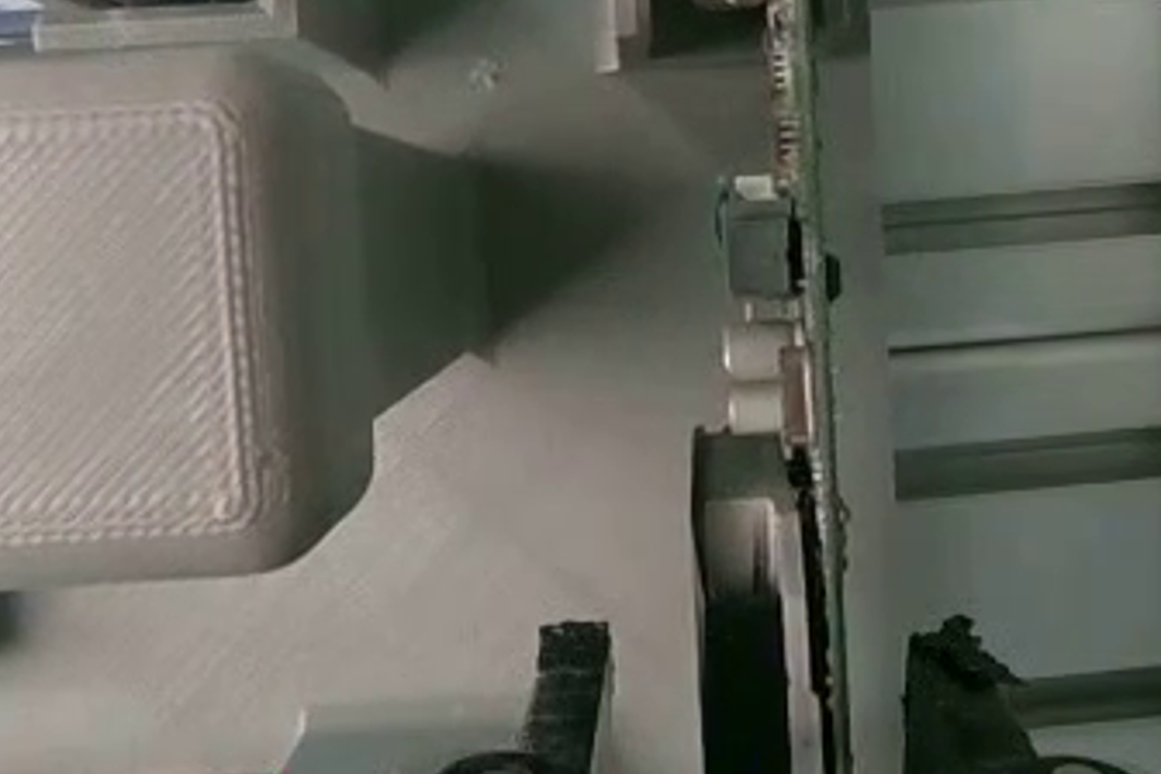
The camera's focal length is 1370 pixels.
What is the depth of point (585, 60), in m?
0.213
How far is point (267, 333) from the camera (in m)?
0.073
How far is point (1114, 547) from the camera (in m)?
0.221
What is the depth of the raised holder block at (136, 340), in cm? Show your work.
Physical span ≈ 2.8 cm
Edges: (117, 54), (153, 578)
Apparent span = sqrt((153 - 117)^2 + (578 - 54)^2) = 525 px
Depth = focal length * physical span / apparent span = 1370 * 2.8 / 525 = 7.3 cm
